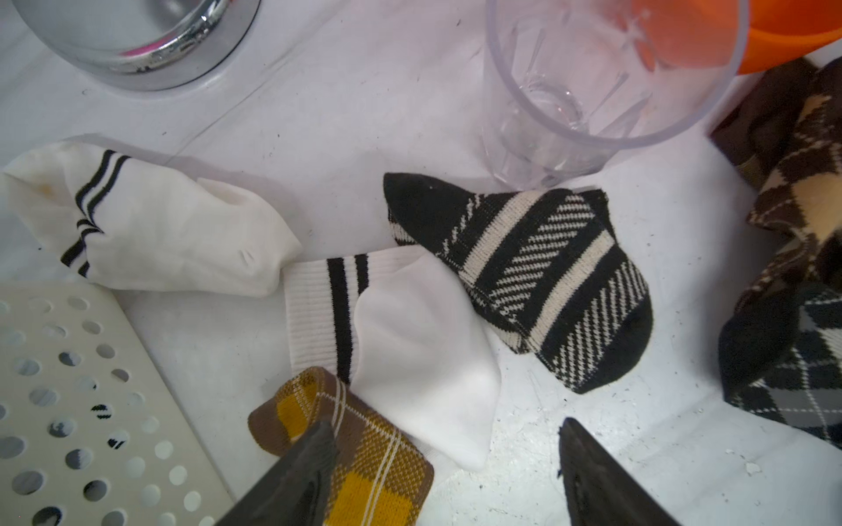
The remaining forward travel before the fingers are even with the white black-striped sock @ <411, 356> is 0.04 m.
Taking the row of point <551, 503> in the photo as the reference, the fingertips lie above it.
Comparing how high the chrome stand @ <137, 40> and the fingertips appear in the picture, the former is higher.
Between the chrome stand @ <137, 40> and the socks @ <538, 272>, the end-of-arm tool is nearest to the socks.
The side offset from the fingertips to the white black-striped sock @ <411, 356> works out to 0.01 m left.
